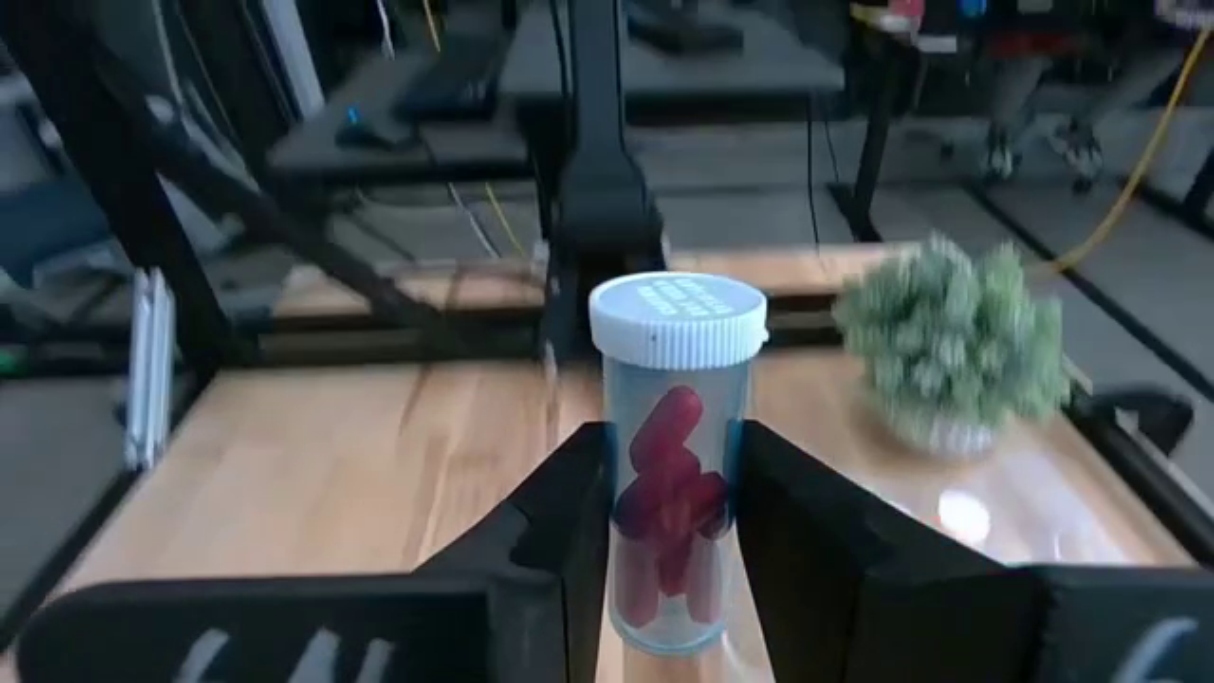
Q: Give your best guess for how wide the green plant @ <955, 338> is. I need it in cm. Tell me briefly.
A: 13 centimeters
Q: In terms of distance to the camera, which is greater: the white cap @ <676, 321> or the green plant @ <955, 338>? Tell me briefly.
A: The green plant.
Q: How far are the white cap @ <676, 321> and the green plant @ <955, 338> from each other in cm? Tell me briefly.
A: Around 36 centimeters.
